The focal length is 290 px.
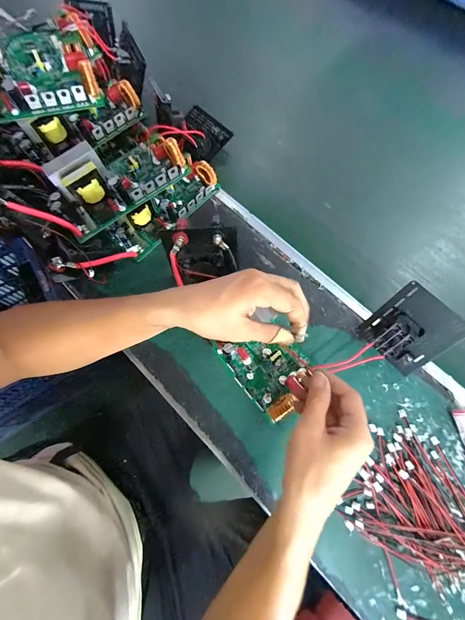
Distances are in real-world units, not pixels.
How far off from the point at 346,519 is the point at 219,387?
8.23 inches

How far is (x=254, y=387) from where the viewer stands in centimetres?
38.3

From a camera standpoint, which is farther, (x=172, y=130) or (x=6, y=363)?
(x=172, y=130)

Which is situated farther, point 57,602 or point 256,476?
point 256,476

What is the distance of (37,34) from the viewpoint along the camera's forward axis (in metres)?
0.40

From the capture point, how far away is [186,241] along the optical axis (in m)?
0.37

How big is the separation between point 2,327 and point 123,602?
347mm

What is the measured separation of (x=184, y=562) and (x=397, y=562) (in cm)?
31.5

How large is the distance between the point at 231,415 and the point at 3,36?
59.8 cm

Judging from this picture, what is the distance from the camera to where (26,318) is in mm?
317

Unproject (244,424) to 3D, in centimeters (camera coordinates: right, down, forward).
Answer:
(1.5, 14.6, 36.8)

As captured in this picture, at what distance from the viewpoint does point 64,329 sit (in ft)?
1.02

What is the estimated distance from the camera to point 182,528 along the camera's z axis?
488 millimetres

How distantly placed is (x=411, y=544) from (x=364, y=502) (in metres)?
0.06

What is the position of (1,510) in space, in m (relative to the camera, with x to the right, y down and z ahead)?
(-0.204, 0.177, 0.255)

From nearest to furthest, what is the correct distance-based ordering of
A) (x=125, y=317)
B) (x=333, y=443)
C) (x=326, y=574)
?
(x=333, y=443) < (x=125, y=317) < (x=326, y=574)

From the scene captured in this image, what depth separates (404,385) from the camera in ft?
1.26

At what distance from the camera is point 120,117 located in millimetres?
448

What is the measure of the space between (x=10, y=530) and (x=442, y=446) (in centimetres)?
47.1

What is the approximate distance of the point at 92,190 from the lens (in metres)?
0.39

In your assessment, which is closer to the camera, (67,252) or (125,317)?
(125,317)

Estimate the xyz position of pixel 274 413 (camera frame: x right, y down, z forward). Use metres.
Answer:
(0.050, 0.123, 0.344)

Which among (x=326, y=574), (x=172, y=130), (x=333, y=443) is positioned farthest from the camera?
(x=172, y=130)
